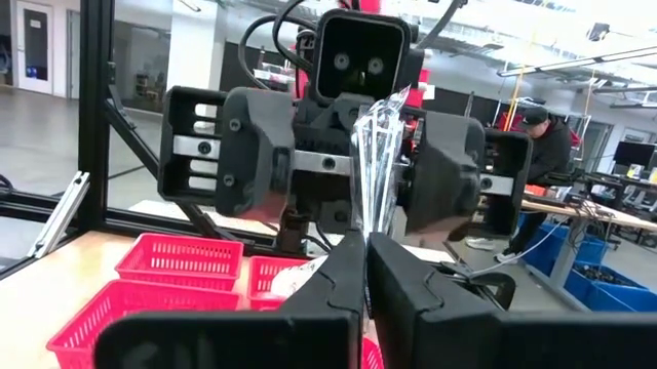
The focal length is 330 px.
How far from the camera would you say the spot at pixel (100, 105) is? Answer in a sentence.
The estimated depth of the spot at pixel (100, 105) from the camera is 54.0 cm.

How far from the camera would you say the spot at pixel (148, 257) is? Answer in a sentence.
The estimated depth of the spot at pixel (148, 257) from the camera is 49.9 cm.

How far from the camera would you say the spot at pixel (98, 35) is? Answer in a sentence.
The estimated depth of the spot at pixel (98, 35) from the camera is 51.2 cm.

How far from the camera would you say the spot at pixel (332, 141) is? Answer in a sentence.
The estimated depth of the spot at pixel (332, 141) from the camera is 17.0 cm.

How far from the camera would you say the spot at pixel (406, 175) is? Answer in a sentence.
The estimated depth of the spot at pixel (406, 175) from the camera is 16.3 cm.

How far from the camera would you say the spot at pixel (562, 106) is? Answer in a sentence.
The estimated depth of the spot at pixel (562, 106) from the camera is 453.5 cm.

